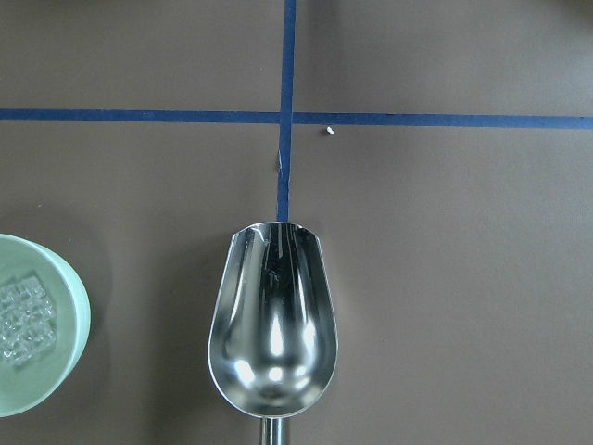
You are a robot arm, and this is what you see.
- The empty metal scoop located at column 273, row 320 to the surface at column 574, row 288, how far?
- About 24.7 cm
- What's the distance to the surface at column 551, row 132 from the camera position?
- About 35.6 cm
- In the actual world, the surface at column 551, row 132 is how far from the surface at column 144, row 351?
- About 39.0 cm
